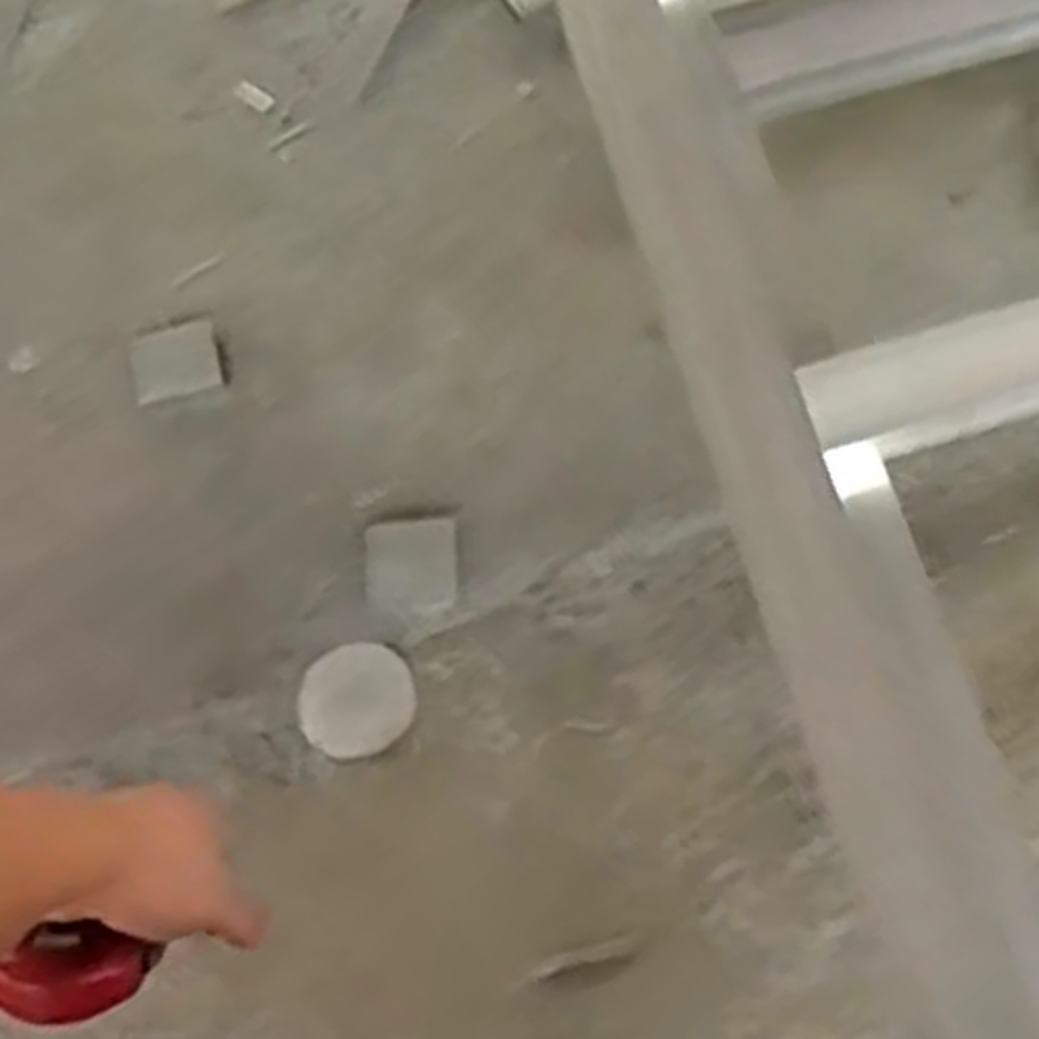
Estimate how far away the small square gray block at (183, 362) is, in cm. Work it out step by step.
Endpoints: (131, 370), (220, 350)
Actual size ≈ 9.5 cm
Apparent size = √((220 − 131)² + (370 − 350)²) = 91 px
Focal length ≈ 1530 px
Depth = focal length × actual size / apparent size = 1530 × 9.5 / 91 = 159.7 cm
